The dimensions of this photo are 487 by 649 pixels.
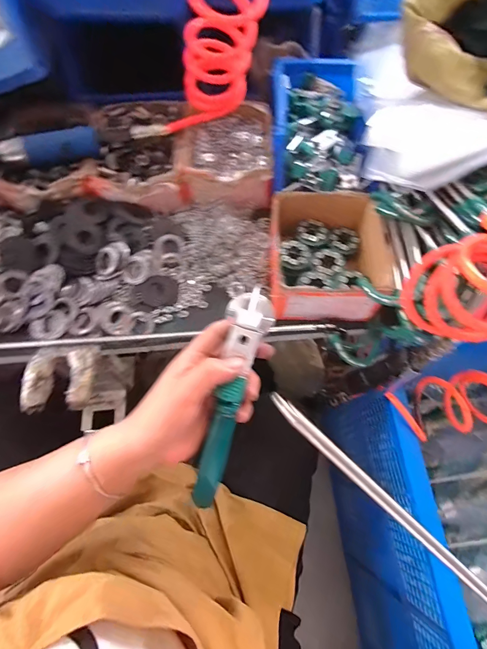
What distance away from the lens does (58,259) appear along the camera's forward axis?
0.451 metres

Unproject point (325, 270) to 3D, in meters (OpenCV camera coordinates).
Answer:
(0.110, -0.073, 0.445)

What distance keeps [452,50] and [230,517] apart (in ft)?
2.010

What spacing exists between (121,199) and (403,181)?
1.207 feet

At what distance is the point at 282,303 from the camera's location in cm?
40.7

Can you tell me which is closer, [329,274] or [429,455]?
[329,274]

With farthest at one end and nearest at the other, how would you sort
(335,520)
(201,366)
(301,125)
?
(335,520) → (301,125) → (201,366)

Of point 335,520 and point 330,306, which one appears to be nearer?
point 330,306

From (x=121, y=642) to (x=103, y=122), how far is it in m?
0.606

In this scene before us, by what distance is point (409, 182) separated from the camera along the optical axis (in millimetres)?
380

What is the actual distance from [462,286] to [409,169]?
6.36 inches

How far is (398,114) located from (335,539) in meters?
0.897

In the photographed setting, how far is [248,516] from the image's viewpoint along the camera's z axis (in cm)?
44.2

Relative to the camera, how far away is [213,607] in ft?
0.946

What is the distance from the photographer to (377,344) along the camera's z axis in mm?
427

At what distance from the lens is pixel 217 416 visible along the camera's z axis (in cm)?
30.0

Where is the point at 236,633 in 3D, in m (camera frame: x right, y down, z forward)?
(-0.006, 0.258, 0.276)

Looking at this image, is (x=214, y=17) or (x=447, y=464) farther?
(x=447, y=464)

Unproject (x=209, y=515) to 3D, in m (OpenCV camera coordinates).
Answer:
(-0.046, 0.260, 0.448)

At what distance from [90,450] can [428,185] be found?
441mm

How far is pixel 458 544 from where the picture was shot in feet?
2.062

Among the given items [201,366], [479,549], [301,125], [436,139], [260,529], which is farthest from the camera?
[479,549]

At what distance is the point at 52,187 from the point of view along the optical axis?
456 millimetres
